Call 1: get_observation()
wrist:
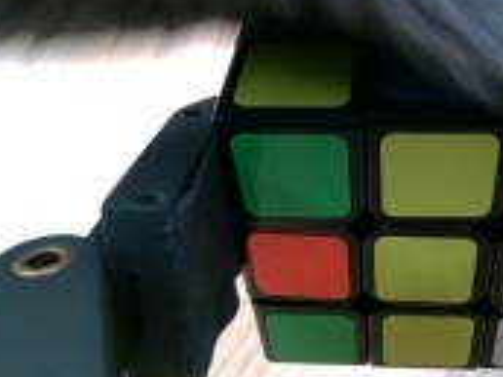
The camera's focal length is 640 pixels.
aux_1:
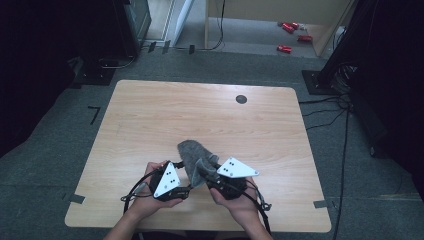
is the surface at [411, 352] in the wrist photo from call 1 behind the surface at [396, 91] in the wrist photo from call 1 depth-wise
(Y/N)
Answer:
Y
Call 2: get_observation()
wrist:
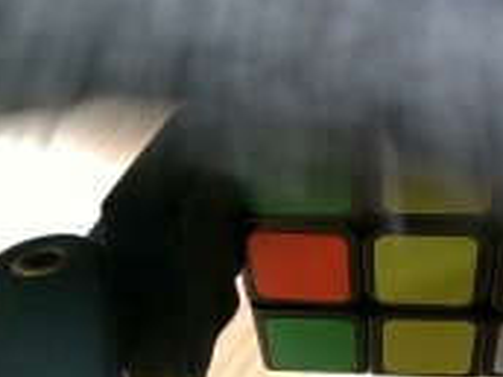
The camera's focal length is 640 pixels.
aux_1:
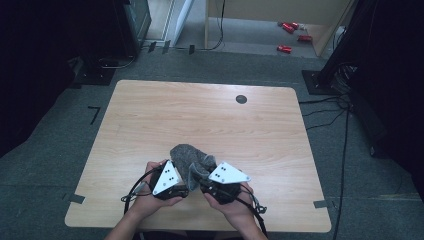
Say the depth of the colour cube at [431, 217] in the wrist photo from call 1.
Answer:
around 8.7cm
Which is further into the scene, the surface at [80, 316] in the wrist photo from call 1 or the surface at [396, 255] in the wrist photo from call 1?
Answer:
the surface at [396, 255] in the wrist photo from call 1
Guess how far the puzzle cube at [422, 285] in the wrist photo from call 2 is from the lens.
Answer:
around 9.2cm
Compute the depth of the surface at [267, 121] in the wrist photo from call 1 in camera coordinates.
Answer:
around 8.4cm
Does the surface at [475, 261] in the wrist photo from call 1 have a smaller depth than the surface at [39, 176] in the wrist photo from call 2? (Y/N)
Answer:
Y
